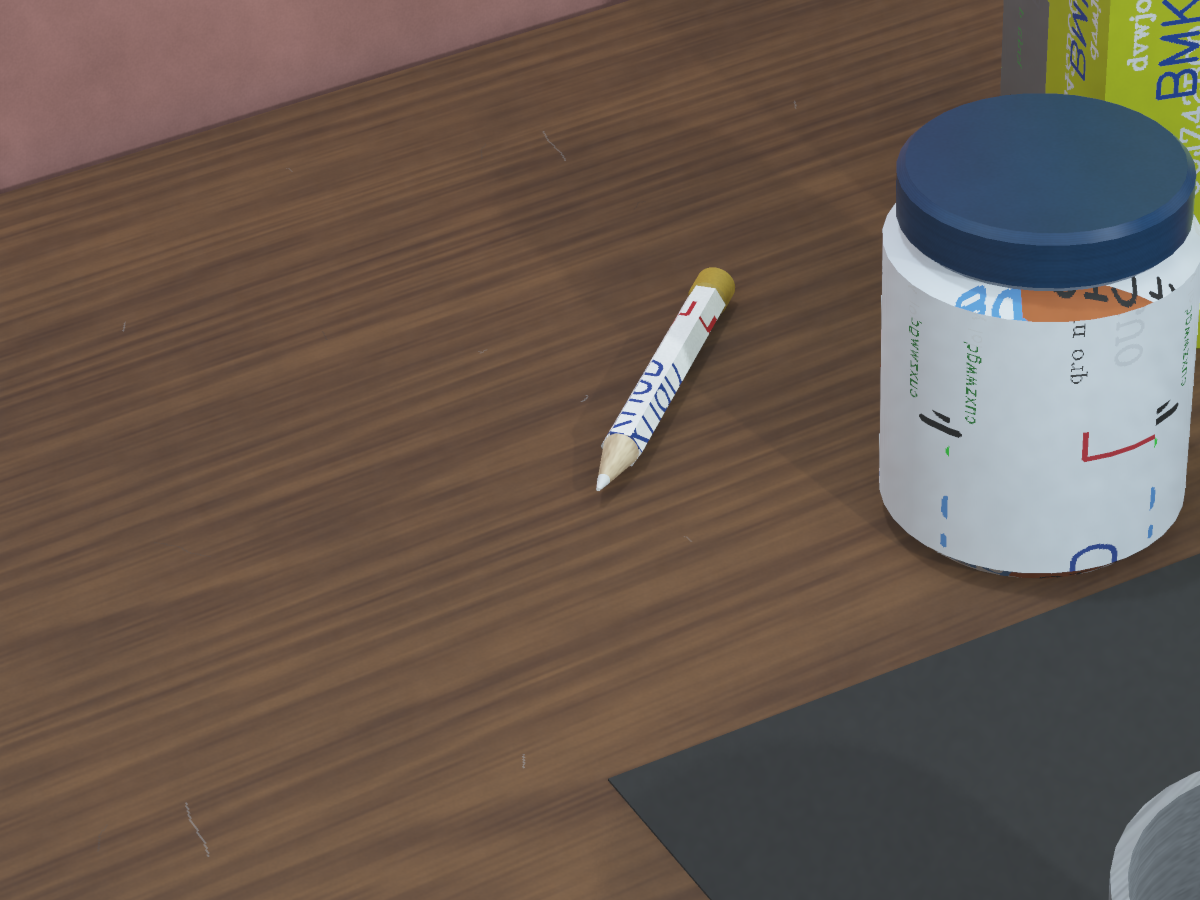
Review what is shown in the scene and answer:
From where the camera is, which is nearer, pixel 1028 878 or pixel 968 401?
pixel 1028 878

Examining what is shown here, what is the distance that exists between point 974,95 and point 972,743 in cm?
29.7

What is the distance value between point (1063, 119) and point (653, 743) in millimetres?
174

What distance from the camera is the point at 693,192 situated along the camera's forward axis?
0.940m

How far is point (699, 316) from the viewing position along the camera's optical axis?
868mm

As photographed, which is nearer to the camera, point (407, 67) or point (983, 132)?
point (983, 132)

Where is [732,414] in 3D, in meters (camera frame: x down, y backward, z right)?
(-0.009, -0.848, 0.034)

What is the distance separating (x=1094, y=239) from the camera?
2.402 ft

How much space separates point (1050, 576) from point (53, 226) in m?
0.315

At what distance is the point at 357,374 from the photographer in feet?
2.854

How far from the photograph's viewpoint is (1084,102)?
0.780m

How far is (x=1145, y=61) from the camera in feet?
2.664

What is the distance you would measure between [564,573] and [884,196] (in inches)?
7.59

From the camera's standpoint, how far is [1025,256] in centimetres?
73.4

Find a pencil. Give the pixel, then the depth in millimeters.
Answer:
(665, 373), 847 millimeters

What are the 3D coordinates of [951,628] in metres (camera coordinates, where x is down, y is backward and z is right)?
(0.041, -0.773, 0.081)

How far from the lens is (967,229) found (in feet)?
2.420

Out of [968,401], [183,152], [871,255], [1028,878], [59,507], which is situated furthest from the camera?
[183,152]
